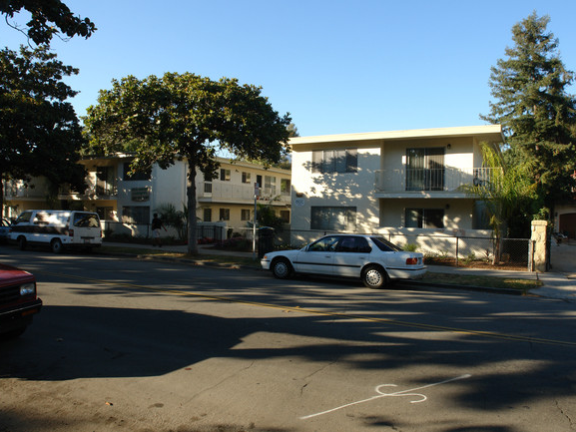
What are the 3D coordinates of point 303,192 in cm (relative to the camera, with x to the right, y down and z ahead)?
(84, -124, 2238)

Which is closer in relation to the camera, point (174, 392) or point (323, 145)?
point (174, 392)

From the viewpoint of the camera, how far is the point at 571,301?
10601mm

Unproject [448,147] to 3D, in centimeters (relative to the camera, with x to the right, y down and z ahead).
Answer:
(738, -316, 1957)

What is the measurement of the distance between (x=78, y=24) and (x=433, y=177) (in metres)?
15.9

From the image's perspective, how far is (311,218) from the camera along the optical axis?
2216 cm

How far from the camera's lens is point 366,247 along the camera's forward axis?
39.5ft

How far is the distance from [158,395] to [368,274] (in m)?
8.22

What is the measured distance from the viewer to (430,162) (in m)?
20.0

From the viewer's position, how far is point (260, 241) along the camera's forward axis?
16.7 meters

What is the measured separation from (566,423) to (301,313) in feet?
16.0

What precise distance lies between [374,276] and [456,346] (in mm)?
5603

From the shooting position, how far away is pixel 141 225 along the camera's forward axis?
90.5ft

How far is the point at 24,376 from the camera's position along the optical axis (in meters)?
5.00

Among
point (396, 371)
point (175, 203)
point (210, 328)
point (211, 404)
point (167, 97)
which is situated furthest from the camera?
point (175, 203)

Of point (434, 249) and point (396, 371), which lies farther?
point (434, 249)

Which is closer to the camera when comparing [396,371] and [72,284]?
[396,371]

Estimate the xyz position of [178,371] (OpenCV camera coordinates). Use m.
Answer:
(-1.29, 1.83, 5.10)

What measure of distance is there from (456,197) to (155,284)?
1298 centimetres

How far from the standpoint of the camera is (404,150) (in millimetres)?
20630

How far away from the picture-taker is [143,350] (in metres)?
5.86

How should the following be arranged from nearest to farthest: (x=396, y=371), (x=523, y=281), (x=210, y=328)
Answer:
(x=396, y=371), (x=210, y=328), (x=523, y=281)

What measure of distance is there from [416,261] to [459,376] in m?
6.87
